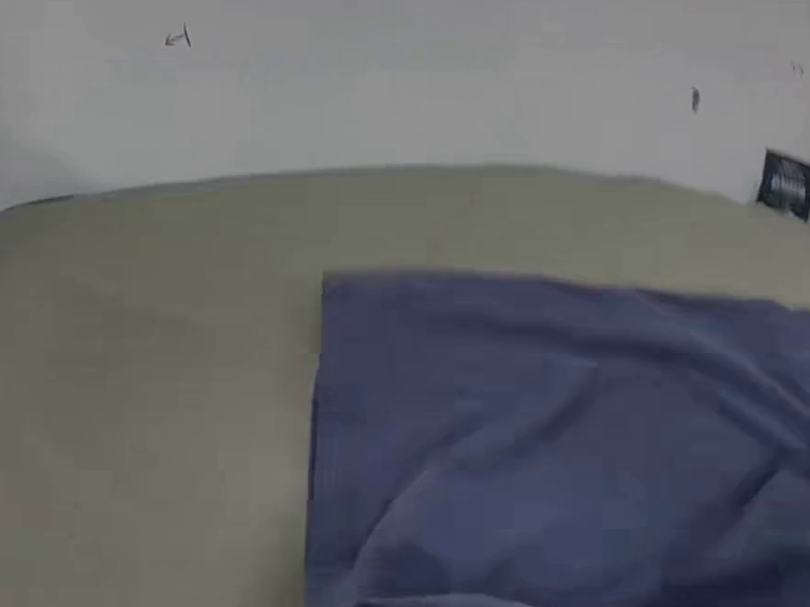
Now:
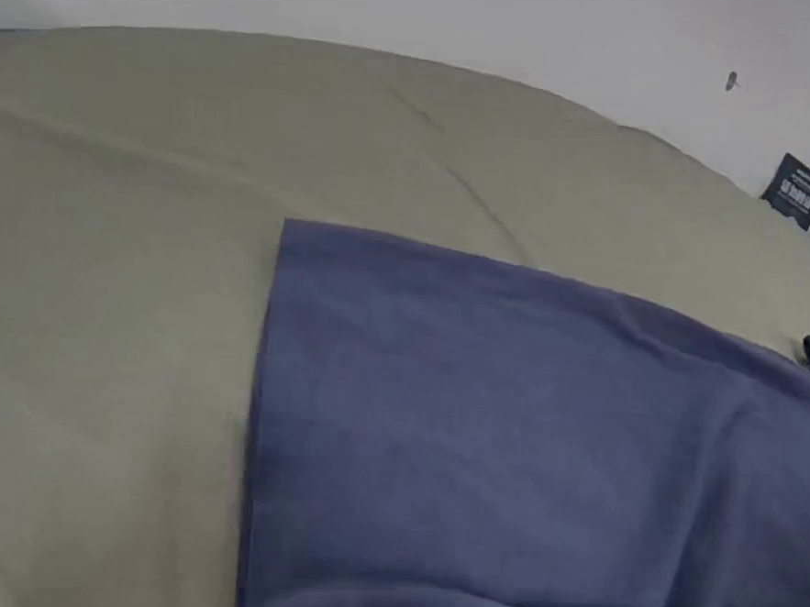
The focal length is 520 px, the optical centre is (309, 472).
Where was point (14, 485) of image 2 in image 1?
[142, 566]
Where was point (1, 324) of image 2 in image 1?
[114, 458]
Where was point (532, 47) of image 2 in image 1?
[508, 122]
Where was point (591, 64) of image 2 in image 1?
[564, 123]
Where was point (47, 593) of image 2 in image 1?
out of view
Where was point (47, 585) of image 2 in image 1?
out of view
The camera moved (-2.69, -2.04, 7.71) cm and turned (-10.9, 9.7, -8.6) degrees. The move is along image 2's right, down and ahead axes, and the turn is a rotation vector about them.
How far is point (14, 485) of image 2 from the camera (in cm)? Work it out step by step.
Match in image 1: (142, 566)
Lens distortion: too large to triangulate
Depth: about 16.8 cm
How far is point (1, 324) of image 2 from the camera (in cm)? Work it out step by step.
Match in image 1: (114, 458)
Lens distortion: too large to triangulate
Depth: about 20.5 cm
